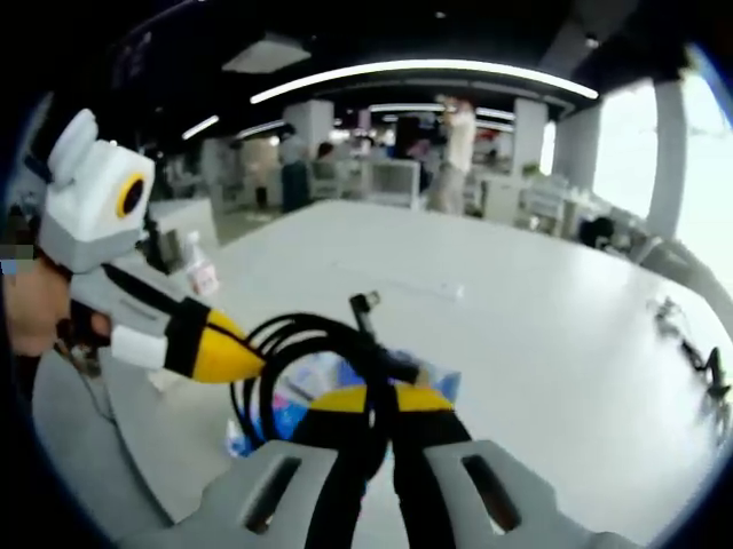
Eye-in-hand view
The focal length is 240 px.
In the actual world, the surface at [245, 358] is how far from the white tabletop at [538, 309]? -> Roughly 51.4cm.
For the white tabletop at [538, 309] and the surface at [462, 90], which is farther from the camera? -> The surface at [462, 90].
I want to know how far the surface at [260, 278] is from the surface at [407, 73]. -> Roughly 514.5cm.
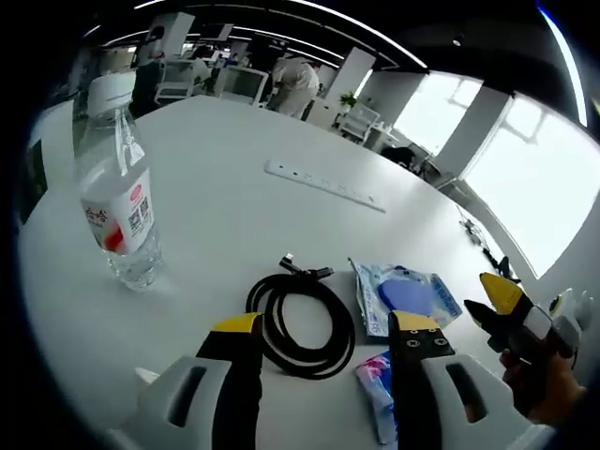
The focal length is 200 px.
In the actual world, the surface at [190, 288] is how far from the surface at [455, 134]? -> Roughly 347.4cm.
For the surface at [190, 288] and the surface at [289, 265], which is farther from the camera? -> The surface at [289, 265].
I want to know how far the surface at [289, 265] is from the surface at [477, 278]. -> Roughly 61.0cm.
